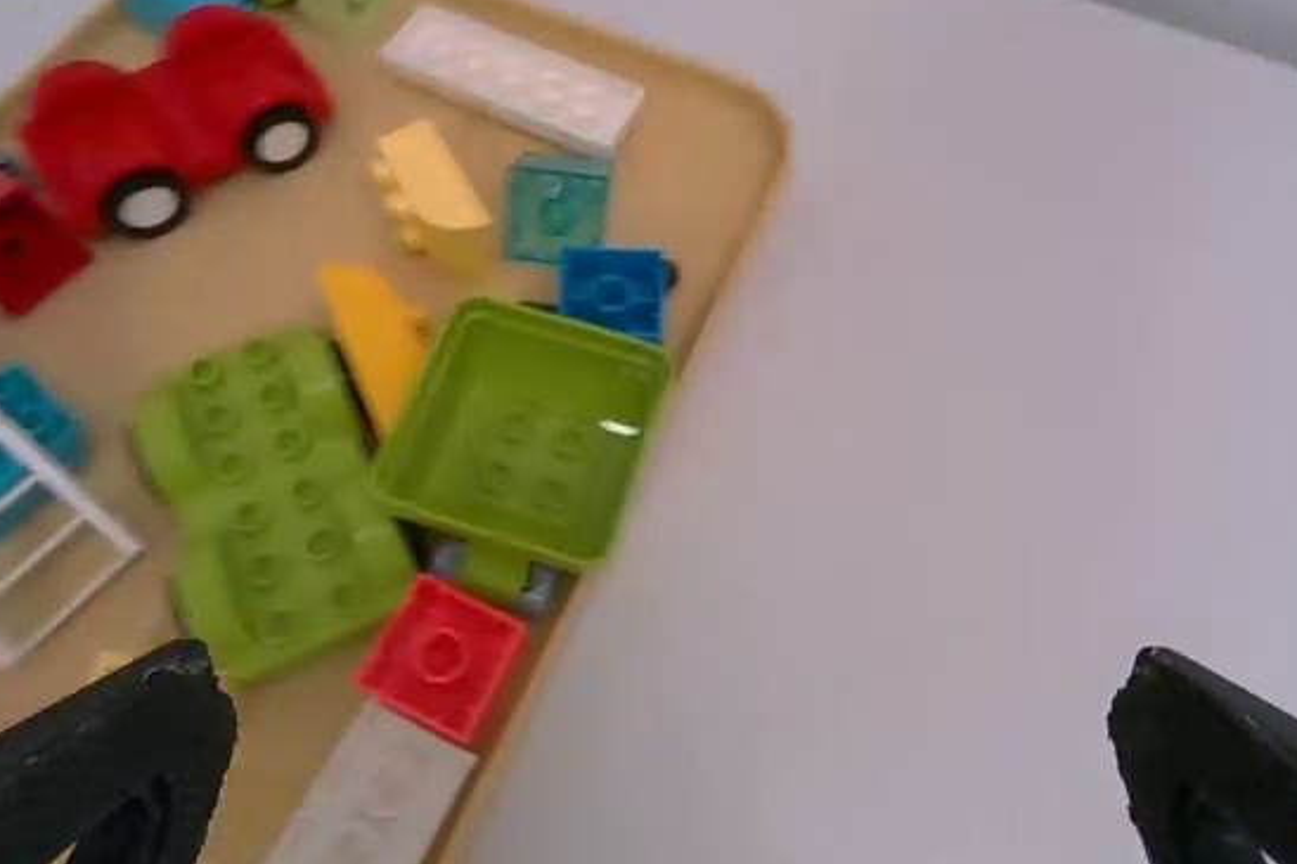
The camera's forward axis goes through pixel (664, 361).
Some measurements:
[request] Please state where the red car is relative to the camera as three numbers (x, y, z) in metres, using axes x forward, y left, z up.
[reply] (0.315, 0.168, 0.083)
